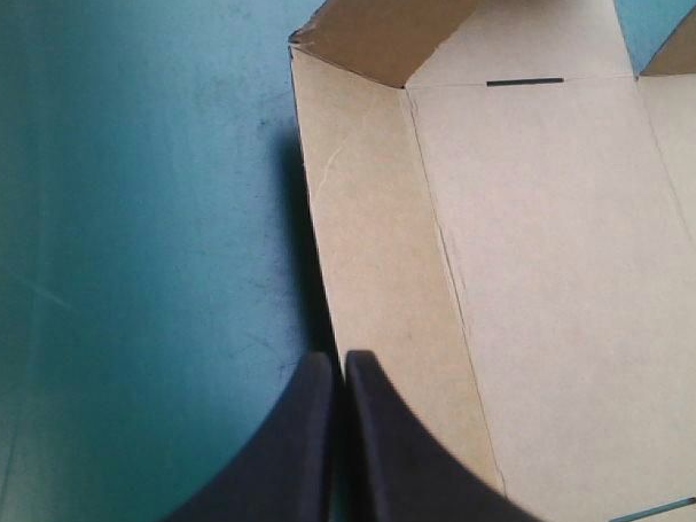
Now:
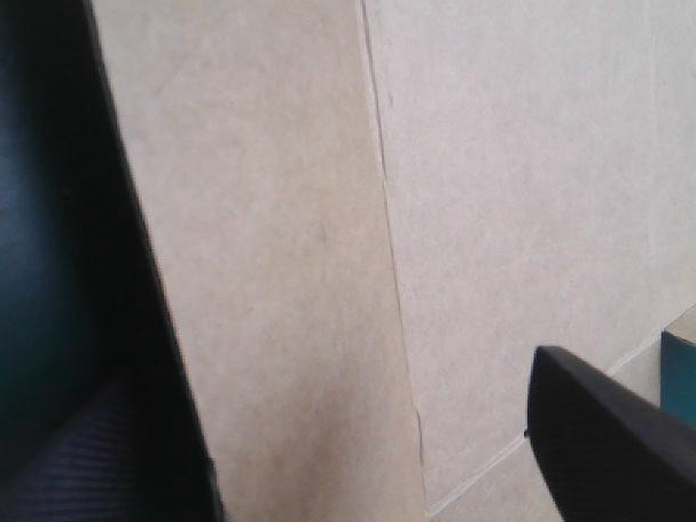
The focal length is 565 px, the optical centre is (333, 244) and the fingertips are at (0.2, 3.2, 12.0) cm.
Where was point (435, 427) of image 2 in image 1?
[518, 489]
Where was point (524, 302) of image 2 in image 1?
[592, 417]
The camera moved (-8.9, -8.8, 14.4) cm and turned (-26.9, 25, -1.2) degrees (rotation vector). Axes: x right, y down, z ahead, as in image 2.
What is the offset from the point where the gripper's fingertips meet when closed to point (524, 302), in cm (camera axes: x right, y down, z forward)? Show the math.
In image 1: (592, 417)
Lens distortion: small
With the camera's turn undone = (592, 417) rotated by (26.9, -25, 1.2) degrees = (322, 141)
Parallax in x = 322 - 524 = -202 px
Pixels from centre = 322 - 333 = -11 px
Depth = (focal length · move right - pixels from centre · move ahead) / parallax = (565 · (-8.9) - (-11) · 14.4) / (-202) = (-5028.5 - (-158.4)) / (-202) = -4870.1 / (-202) = 24.1 cm
Right of the camera = (x - centre x) · depth / focal length = (524 - 333) · 24.1 / 565 = 8.1 cm
Down from the camera = (y - centre y) · depth / focal length = (302 - 244) · 24.1 / 565 = 2.5 cm
Offset = (right, down, depth) - fingertips = (8.1, 2.5, 24.1) - (0.2, 3.2, 12.0) = (7.9, -0.7, 12.1) cm
Would closing now pinch that exact spot? no
